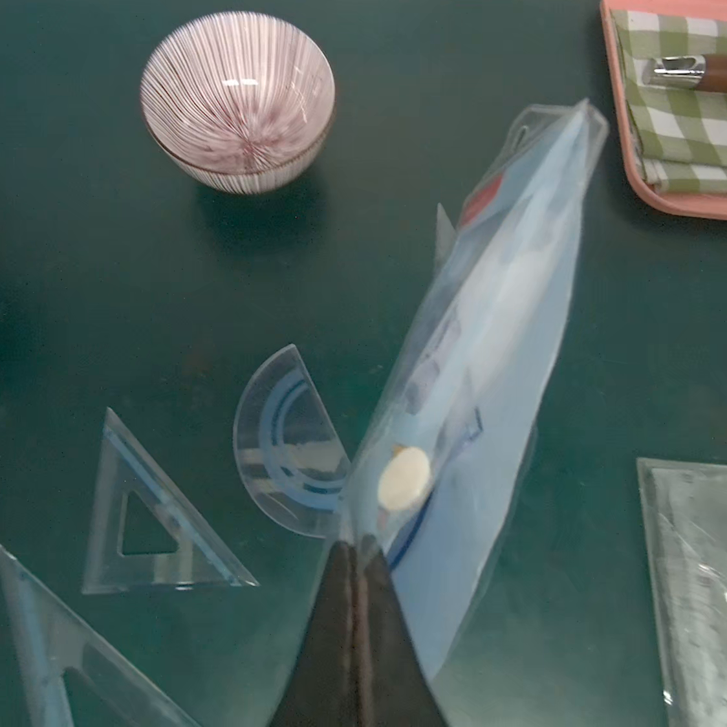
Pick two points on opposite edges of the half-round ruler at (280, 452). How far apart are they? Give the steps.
Real size ≈ 5.7 cm
Edges: (239, 472), (334, 428)
Size in pixels = √((334 − 239)² + (472 − 428)²) = 105 px
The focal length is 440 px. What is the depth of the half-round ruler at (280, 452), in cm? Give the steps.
Depth = focal length × real size ÷ size in pixels = 440 × 5.7 ÷ 105 = 23.9 cm
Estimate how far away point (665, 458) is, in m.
0.258
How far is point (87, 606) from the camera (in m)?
0.218
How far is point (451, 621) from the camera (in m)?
0.094
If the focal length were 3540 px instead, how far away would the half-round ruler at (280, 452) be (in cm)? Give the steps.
Depth = focal length × real size ÷ size in pixels = 3540 × 5.7 ÷ 105 = 192.2 cm
